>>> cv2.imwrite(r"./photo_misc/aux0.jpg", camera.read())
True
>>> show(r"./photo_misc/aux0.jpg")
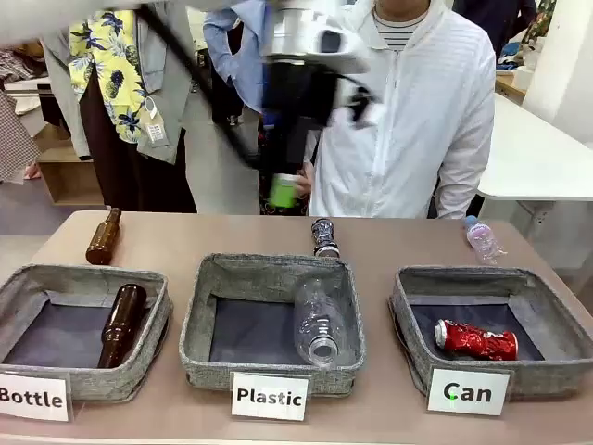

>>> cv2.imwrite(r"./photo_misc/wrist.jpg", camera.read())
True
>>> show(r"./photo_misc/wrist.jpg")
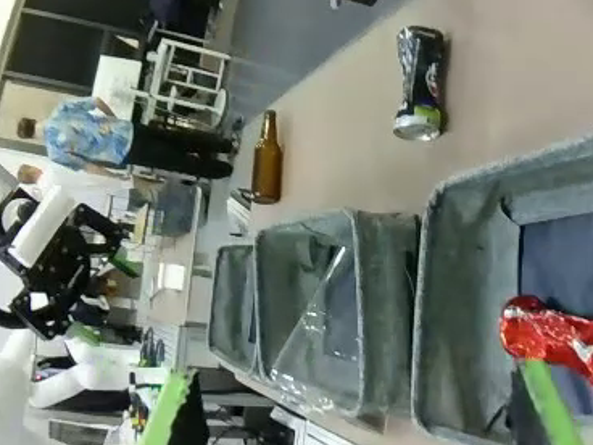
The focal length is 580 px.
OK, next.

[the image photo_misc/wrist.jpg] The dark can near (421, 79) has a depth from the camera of 0.634 metres.
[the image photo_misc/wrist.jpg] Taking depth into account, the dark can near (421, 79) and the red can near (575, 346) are 0.367 metres apart.
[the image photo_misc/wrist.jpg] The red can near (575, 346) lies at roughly 0.371 metres from the camera.
